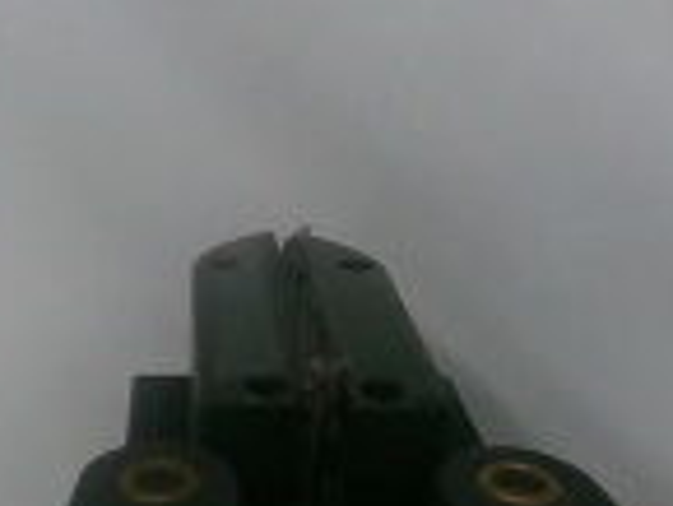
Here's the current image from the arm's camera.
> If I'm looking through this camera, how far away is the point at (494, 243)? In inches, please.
5.3 in from the camera.
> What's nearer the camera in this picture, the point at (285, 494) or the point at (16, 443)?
The point at (285, 494) is nearer the lens.
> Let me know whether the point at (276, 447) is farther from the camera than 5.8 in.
Nope.
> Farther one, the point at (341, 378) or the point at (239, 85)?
The point at (239, 85) is the more distant one.
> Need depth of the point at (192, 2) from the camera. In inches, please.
Estimated at 5.7 in.
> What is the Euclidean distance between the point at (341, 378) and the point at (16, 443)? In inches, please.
Close to 2.1 in.
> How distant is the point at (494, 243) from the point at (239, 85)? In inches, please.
My estimate is 1.6 in.
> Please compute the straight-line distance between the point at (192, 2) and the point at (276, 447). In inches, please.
They're about 3.3 in apart.
